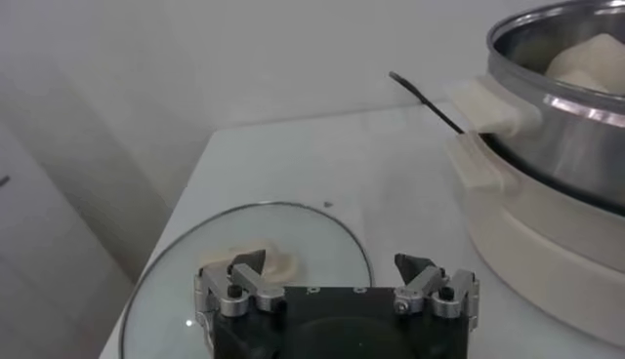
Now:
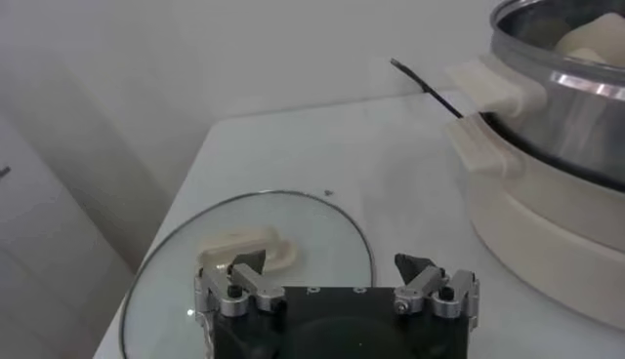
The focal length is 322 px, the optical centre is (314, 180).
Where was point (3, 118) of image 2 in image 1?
[4, 127]
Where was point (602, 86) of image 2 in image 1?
[593, 111]
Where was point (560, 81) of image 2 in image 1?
[553, 104]
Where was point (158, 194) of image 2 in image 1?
[157, 202]
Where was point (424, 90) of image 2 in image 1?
[422, 102]
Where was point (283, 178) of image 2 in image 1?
[283, 189]
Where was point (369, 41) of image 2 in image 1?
[368, 54]
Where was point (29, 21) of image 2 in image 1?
[33, 32]
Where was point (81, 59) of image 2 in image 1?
[83, 68]
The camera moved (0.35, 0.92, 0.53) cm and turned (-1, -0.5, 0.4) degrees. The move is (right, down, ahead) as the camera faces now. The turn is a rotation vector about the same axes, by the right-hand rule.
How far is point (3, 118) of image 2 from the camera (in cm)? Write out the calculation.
In image 1: (4, 127)
Lens distortion: small
Corrected for the turn = (4, 127) rotated by (1, 0.5, -0.4) degrees = (8, 124)
Disparity in y = 124 - 118 = 6 px, too small to triangulate
Estimated depth ≈ 53.4 cm
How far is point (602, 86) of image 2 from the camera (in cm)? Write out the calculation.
In image 1: (593, 111)
Lens distortion: small
Corrected for the turn = (593, 111) rotated by (1, 0.5, -0.4) degrees = (599, 103)
Disparity in y = 103 - 86 = 17 px
Pixels from centre = 103 - 180 = -77 px
Depth = (focal length · move down - pixels from centre · move ahead) / disparity = (322 · 0.92 - (-77) · 0.53) / 17 = (296.24 - (-40.81)) / 17 = 337.05 / 17 = 19.8 cm
